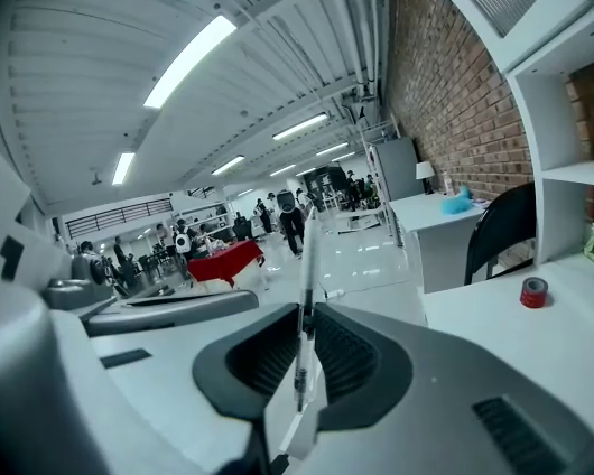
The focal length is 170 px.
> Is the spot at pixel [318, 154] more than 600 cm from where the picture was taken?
No.
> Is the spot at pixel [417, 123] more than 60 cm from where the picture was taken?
Yes.
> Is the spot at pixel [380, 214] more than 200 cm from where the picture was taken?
Yes.
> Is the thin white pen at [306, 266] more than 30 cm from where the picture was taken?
No.
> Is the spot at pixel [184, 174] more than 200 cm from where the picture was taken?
Yes.
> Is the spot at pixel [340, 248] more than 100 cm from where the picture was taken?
Yes.
